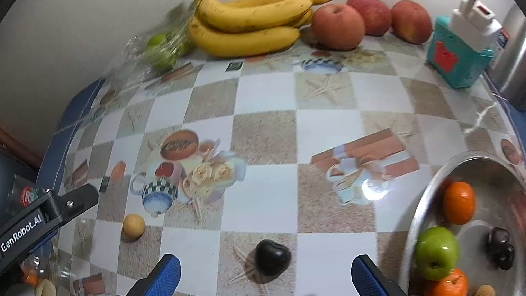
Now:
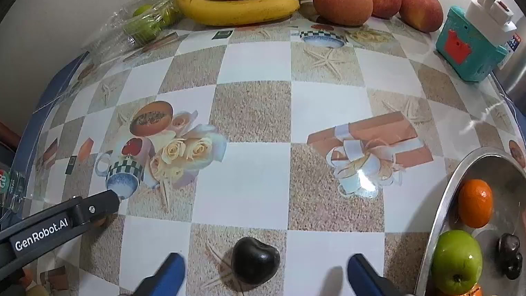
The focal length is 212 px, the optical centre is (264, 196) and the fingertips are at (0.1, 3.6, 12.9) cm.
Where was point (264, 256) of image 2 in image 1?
[279, 253]
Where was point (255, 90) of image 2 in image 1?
[266, 120]
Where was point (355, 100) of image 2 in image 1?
[350, 123]
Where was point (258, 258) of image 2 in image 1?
[275, 255]
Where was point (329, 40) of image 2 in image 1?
[327, 67]
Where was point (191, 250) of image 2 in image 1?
[221, 252]
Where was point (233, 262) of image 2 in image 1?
[255, 260]
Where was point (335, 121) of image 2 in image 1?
[332, 143]
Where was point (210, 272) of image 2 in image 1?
[237, 269]
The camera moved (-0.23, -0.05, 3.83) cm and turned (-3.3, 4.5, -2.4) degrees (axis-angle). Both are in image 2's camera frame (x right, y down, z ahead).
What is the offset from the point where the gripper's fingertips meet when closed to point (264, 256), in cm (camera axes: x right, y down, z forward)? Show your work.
Same point in image 1: (279, 253)
Lens distortion: small
With the camera's turn undone = (279, 253) rotated by (3.3, -4.5, 2.4) degrees = (260, 240)
Disparity in y = 240 - 256 = -16 px
Pixels from centre = 240 - 196 = 44 px
Depth = (focal length × move down - pixels from centre × move ahead) / disparity = (212 × (-0.05) - 44 × 3.83) / (-16) = (-10.6 - 168.52) / (-16) = -179.12 / (-16) = 11.2 cm
Right of the camera = (x - centre x) × depth / focal length = (264 - 264) × 11.2 / 212 = 0.0 cm
Down from the camera = (y - centre y) × depth / focal length = (256 - 196) × 11.2 / 212 = 3.2 cm
From the fingertips = (right, down, depth) - fingertips = (0.0, 3.2, 11.2) - (0.1, 3.6, 12.9) = (-0.1, -0.4, -1.7) cm
Would the fingertips close on that exact spot? yes
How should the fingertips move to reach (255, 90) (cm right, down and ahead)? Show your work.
Same point in image 1: (266, 120)
Lens distortion: too large to triangulate
Depth ≈ 16.1 cm
Right of the camera ≈ -0.8 cm
Down from the camera ≈ -8.9 cm
From the fingertips = (right, down, depth) - fingertips = (-0.8, -8.9, 16.1) - (0.1, 3.6, 12.9) = (-0.9, -12.5, 3.2) cm
Would the fingertips close on that exact spot? no
